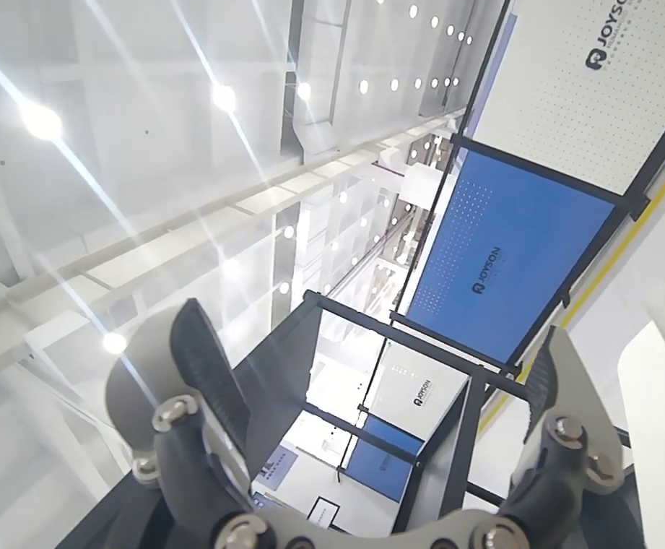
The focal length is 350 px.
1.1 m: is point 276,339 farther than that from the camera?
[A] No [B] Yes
[A] No
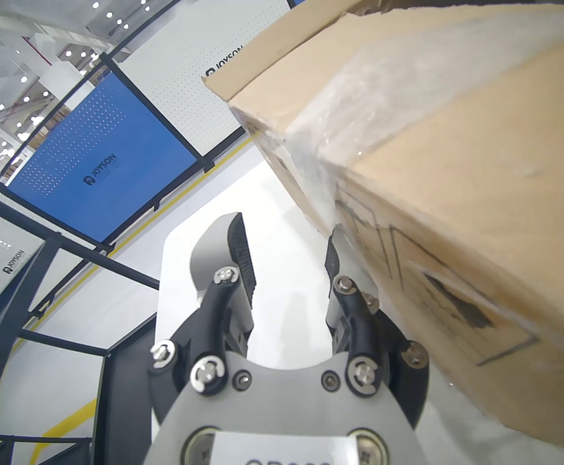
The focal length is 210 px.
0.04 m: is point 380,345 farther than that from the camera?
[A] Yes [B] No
[A] Yes
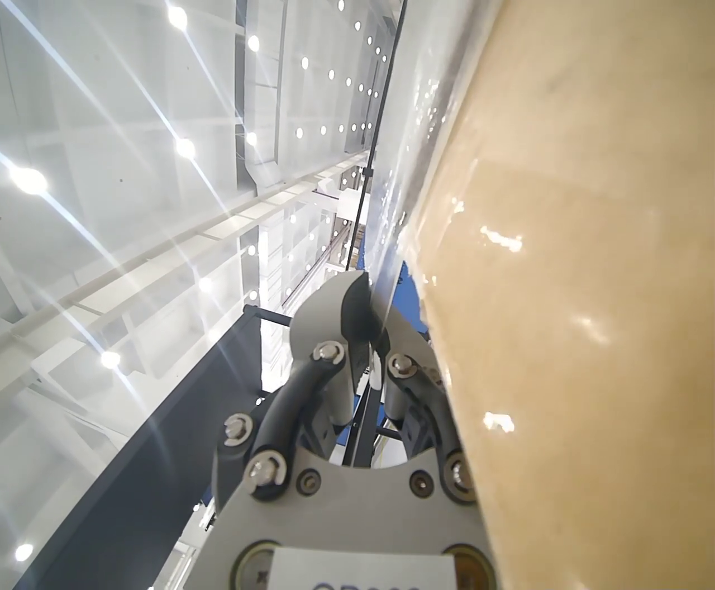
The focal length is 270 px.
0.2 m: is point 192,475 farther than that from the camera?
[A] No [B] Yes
[B] Yes
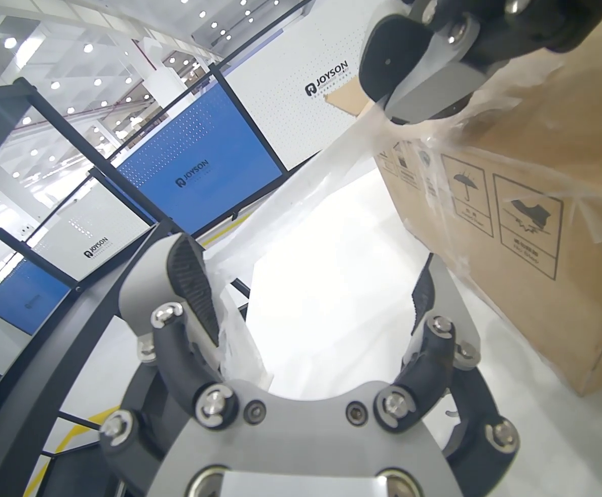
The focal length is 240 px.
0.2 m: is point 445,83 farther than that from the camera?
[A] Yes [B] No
[B] No
